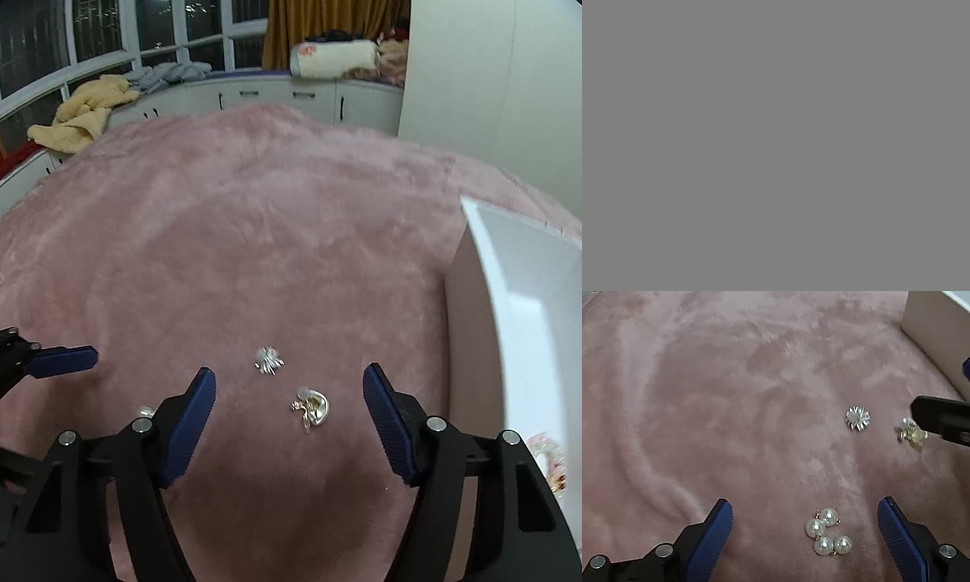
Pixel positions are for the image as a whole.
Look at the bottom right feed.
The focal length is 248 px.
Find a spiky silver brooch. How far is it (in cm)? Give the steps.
Position in the image: (857, 418)
Endpoints: (845, 419), (870, 419)
Apparent span = 870 - 845 = 25 px
Physical span ≈ 2.1 cm
Distance = focal length · physical span / apparent span = 248 · 2.1 / 25 = 20.8 cm
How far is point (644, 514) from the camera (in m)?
0.134
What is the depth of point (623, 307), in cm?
23.2
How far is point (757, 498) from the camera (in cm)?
15.1
